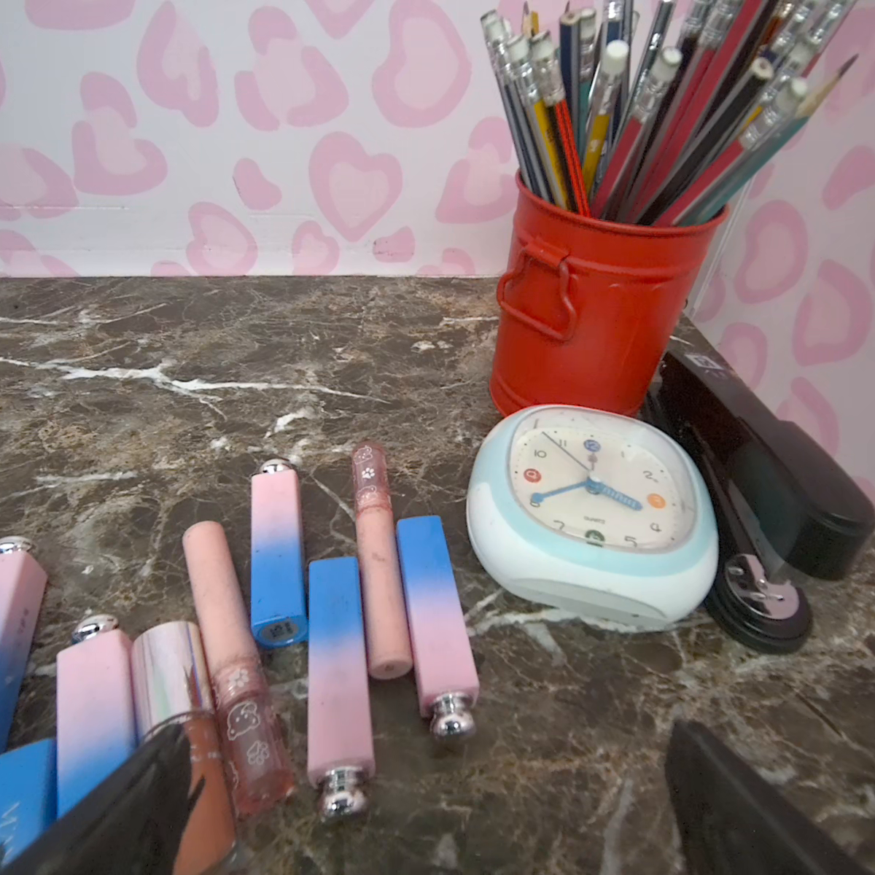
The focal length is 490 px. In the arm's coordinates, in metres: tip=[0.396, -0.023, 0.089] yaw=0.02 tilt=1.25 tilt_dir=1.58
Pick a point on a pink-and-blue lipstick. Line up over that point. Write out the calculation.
Pink-and-blue lipstick: at (336, 666)
Where the gripper would land: (423, 816)
Gap right in the image ≈ -0.030 m
Gap up in the image ≈ 0.037 m
Image right, in the arm's axes = (cos(yaw), sin(yaw)) = (cos(0.02), sin(0.02)) = (1.000, 0.020)
Image up, in the arm's axes = (-sin(yaw), cos(yaw)) = (-0.020, 1.000)
Move = gap right × image right + gap up × image up = -0.030 × (1.000, 0.020) + 0.037 × (-0.020, 1.000) = (-0.031, 0.036) m
Goal = tip + move = (0.396, -0.023) + (-0.031, 0.036) = (0.365, 0.013) m
Length of the move = √((-0.031)² + 0.036²) = 0.048 m
Lined up already (within 0.02 m)? 0.048 ≥ 0.02, so no
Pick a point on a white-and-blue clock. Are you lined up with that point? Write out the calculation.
White-and-blue clock: at (593, 515)
Where the gripper would land: (423, 816)
Gap right in the image ≈ 0.067 m
Gap up in the image ≈ 0.089 m
Image right, in the arm's axes = (cos(yaw), sin(yaw)) = (cos(0.02), sin(0.02)) = (1.000, 0.020)
Image up, in the arm's axes = (-sin(yaw), cos(yaw)) = (-0.020, 1.000)
Move = gap right × image right + gap up × image up = 0.067 × (1.000, 0.020) + 0.089 × (-0.020, 1.000) = (0.065, 0.090) m
Goal = tip + move = (0.396, -0.023) + (0.065, 0.090) = (0.461, 0.067) m
Length of the move = √(0.065² + 0.090²) = 0.111 m
Lined up (within 0.02 m)? 0.111 ≥ 0.02, so no
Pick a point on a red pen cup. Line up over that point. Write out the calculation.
Red pen cup: at (590, 319)
Where the gripper would land: (423, 816)
Gap right in the image ≈ 0.073 m
Gap up in the image ≈ 0.165 m
Image right, in the arm's axes = (cos(yaw), sin(yaw)) = (cos(0.02), sin(0.02)) = (1.000, 0.020)
Image up, in the arm's axes = (-sin(yaw), cos(yaw)) = (-0.020, 1.000)
Move = gap right × image right + gap up × image up = 0.073 × (1.000, 0.020) + 0.165 × (-0.020, 1.000) = (0.070, 0.166) m
Goal = tip + move = (0.396, -0.023) + (0.070, 0.166) = (0.466, 0.143) m
Length of the move = √(0.070² + 0.166²) = 0.180 m
Lined up already (within 0.02 m)? 0.180 ≥ 0.02, so no
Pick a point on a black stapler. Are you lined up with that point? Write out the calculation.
Black stapler: at (773, 485)
Where the gripper would land: (423, 816)
Gap right in the image ≈ 0.134 m
Gap up in the image ≈ 0.092 m
Image right, in the arm's axes = (cos(yaw), sin(yaw)) = (cos(0.02), sin(0.02)) = (1.000, 0.020)
Image up, in the arm's axes = (-sin(yaw), cos(yaw)) = (-0.020, 1.000)
Move = gap right × image right + gap up × image up = 0.134 × (1.000, 0.020) + 0.092 × (-0.020, 1.000) = (0.132, 0.095) m
Goal = tip + move = (0.396, -0.023) + (0.132, 0.095) = (0.528, 0.072) m
Length of the move = √(0.132² + 0.095²) = 0.163 m
Lined up (within 0.02 m)? 0.163 ≥ 0.02, so no
